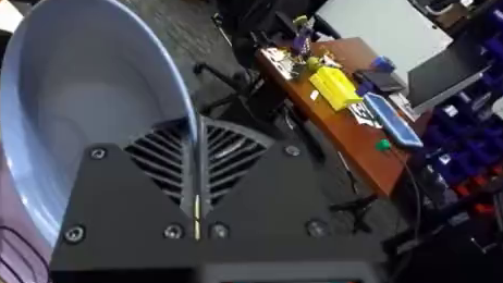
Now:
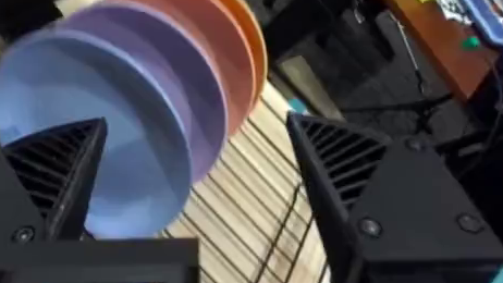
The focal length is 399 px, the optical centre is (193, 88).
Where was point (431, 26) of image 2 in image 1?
[347, 131]
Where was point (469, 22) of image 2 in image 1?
[380, 126]
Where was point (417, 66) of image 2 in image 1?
[348, 167]
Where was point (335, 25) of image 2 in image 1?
[270, 131]
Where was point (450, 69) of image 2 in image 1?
[367, 169]
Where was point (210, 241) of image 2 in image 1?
out of view
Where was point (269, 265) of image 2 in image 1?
out of view
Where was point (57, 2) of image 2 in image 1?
out of view
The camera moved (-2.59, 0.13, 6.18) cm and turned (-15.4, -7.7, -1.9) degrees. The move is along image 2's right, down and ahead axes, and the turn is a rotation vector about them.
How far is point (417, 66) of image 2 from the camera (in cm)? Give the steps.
Same point in image 1: (348, 167)
Lens distortion: small
Corrected for the turn = (348, 167) rotated by (15.4, 7.7, 1.9) degrees = (409, 66)
Parallax in x = 409 - 417 = -8 px, too small to triangulate
Estimated depth ~ 294.1 cm
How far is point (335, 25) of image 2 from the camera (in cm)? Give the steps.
Same point in image 1: (270, 131)
Lens distortion: small
Corrected for the turn = (270, 131) rotated by (15.4, 7.7, 1.9) degrees = (329, 26)
Parallax in x = 329 - 335 = -6 px, too small to triangulate
Estimated depth ~ 261.3 cm
